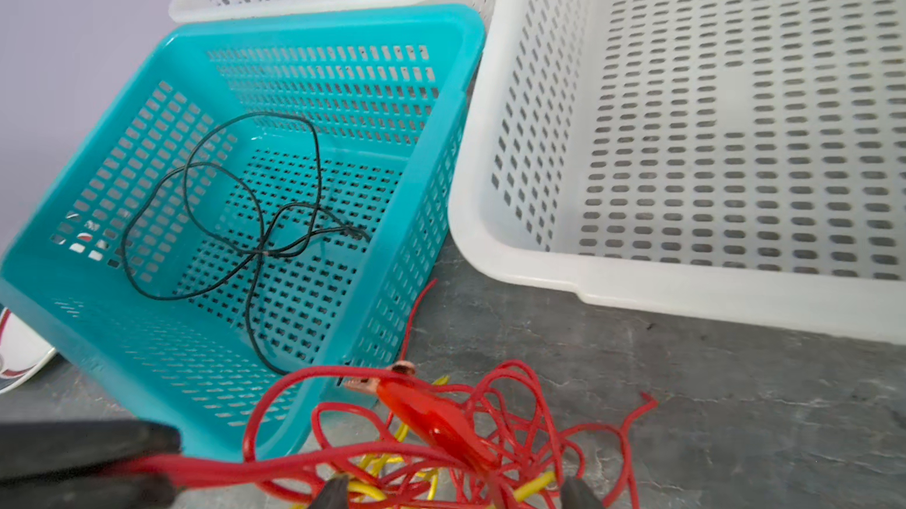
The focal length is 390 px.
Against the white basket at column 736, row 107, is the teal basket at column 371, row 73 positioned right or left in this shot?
Left.
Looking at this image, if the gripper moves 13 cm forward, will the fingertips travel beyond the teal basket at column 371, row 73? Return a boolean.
False
